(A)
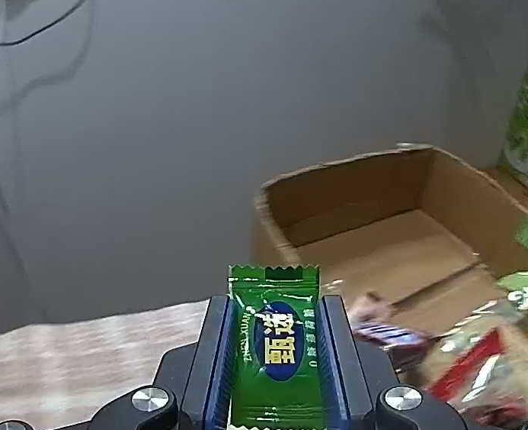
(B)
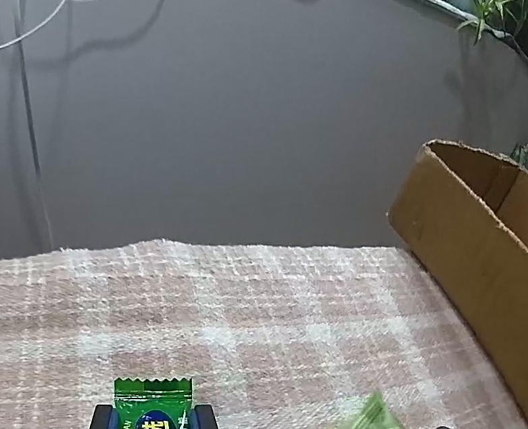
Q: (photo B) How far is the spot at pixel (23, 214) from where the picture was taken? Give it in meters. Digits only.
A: 0.552
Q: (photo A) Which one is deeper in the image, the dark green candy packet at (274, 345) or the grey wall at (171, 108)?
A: grey wall
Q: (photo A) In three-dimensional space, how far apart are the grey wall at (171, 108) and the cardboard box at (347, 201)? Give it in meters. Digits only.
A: 0.360
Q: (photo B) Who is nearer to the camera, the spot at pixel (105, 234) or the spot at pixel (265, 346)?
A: spot at pixel (265, 346)
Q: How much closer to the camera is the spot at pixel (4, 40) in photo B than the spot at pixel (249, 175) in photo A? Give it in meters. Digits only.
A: 0.311
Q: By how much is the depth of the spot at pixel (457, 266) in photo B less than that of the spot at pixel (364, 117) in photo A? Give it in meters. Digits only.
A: 0.512
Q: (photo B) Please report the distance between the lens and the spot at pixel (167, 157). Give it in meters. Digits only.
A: 0.590
